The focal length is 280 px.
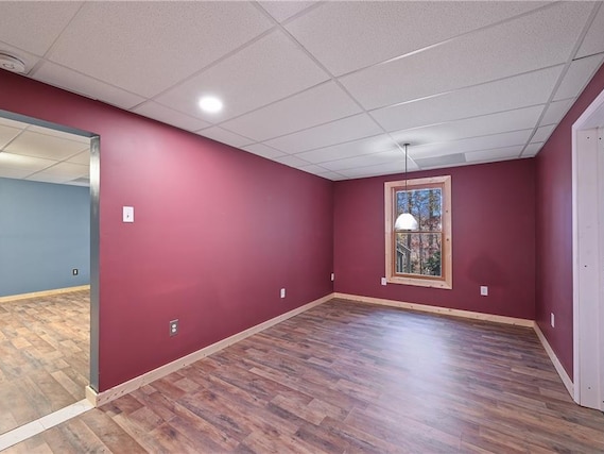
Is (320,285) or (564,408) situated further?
(320,285)

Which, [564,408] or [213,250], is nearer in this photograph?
[564,408]

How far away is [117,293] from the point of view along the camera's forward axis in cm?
221

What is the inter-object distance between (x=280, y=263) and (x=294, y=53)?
9.89 feet

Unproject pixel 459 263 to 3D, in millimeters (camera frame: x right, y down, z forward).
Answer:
(2503, 579, 4557)

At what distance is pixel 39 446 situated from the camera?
1.66 meters

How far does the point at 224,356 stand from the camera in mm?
2954

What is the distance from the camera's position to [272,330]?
3782 millimetres

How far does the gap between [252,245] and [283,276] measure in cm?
89

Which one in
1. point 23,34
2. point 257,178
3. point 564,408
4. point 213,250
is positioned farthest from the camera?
point 257,178

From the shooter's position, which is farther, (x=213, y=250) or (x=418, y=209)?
(x=418, y=209)

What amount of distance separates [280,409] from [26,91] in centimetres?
288

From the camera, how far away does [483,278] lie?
172 inches

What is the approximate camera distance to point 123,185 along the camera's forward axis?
2.27m

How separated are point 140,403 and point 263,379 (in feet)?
3.31

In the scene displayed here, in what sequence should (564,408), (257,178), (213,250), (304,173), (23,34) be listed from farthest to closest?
(304,173) > (257,178) > (213,250) > (564,408) > (23,34)

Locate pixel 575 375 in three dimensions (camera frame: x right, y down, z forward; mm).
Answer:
(2124, 1158, 2259)

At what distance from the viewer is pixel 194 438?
5.84ft

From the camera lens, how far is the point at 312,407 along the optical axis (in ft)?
6.98

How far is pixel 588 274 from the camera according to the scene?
2.16 metres

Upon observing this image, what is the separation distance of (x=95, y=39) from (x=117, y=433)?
2.42 meters

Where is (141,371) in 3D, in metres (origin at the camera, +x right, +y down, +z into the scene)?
(-1.43, 1.28, 2.37)

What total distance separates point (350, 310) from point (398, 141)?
284cm
